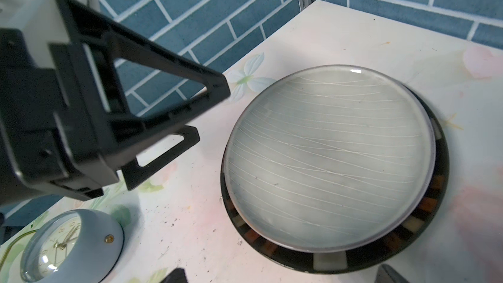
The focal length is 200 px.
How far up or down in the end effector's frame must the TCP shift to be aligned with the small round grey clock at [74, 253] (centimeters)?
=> down: 8.8 centimeters
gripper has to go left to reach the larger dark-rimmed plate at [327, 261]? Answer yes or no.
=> no
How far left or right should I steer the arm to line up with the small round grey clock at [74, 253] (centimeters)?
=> left: 21.4 centimeters
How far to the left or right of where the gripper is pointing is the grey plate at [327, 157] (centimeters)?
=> right: 5.5 centimeters
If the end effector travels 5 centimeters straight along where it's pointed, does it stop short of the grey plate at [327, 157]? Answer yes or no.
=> yes
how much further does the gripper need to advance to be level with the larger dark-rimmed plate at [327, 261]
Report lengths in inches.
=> 1.9 inches
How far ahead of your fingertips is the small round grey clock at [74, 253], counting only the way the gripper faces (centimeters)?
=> 8.9 centimeters
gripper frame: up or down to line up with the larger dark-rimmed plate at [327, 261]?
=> down
